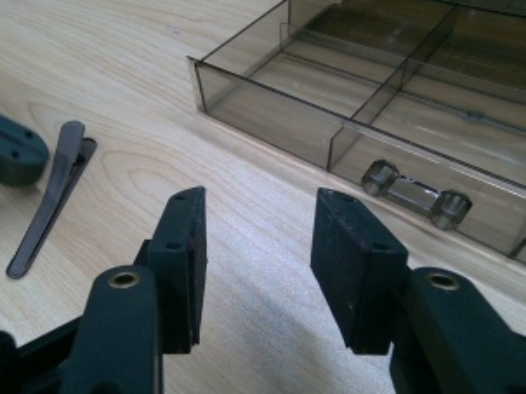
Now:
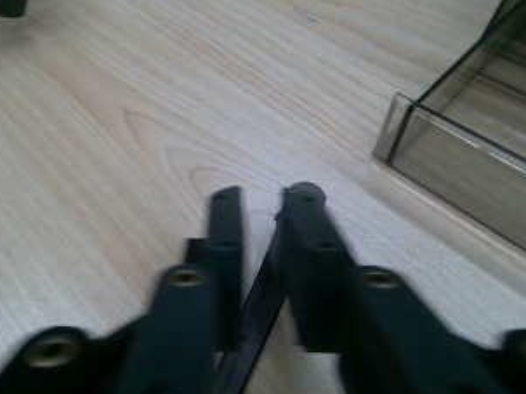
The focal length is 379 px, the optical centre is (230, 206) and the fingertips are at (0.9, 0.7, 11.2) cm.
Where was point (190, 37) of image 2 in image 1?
[85, 52]
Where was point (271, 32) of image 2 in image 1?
[145, 43]
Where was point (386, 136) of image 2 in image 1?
[195, 90]
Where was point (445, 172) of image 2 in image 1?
[246, 114]
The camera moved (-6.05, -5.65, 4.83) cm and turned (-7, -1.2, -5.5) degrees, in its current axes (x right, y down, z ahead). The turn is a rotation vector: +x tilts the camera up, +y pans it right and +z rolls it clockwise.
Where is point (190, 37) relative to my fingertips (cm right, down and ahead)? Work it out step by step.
In image 1: (85, 52)
Lens distortion: small
With the camera's turn undone = (85, 52) rotated by (7, 1.2, 5.5) degrees = (104, -17)
Shift in x = 104 − 190 = -86 px
Pixels from centre = 104 − 230 = -126 px
Depth = (focal length × move right − pixels from centre × move ahead) ÷ shift = (379 × (-6.05) − (-126) × 4.83) ÷ (-86) = (-2292.95 − (-608.58)) ÷ (-86) = -1684.37 ÷ (-86) = 19.6 cm
Right of the camera = (x − centre x) × depth ÷ focal length = (190 − 230) × 19.6 ÷ 379 = -2.1 cm
Down from the camera = (y − centre y) × depth ÷ focal length = (37 − 206) × 19.6 ÷ 379 = -8.7 cm
Offset = (right, down, depth) − fingertips = (-2.1, -8.7, 19.6) − (0.9, 0.7, 11.2) = (-3.0, -9.4, 8.4) cm
Between the fingers? no
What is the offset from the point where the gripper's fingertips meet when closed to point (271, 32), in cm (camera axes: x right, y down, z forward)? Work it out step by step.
In image 1: (145, 43)
Lens distortion: small
With the camera's turn undone = (145, 43) rotated by (7, 1.2, 5.5) degrees = (167, -22)
Shift in x = 167 − 271 = -104 px
Pixels from centre = 167 − 230 = -63 px
Depth = (focal length × move right − pixels from centre × move ahead) ÷ shift = (379 × (-6.05) − (-63) × 4.83) ÷ (-104) = (-2292.95 − (-304.29)) ÷ (-104) = -1988.66 ÷ (-104) = 19.1 cm
Right of the camera = (x − centre x) × depth ÷ focal length = (271 − 230) × 19.1 ÷ 379 = 2.1 cm
Down from the camera = (y − centre y) × depth ÷ focal length = (32 − 206) × 19.1 ÷ 379 = -8.8 cm
Offset = (right, down, depth) − fingertips = (2.1, -8.8, 19.1) − (0.9, 0.7, 11.2) = (1.2, -9.5, 7.9) cm
Between the fingers? no
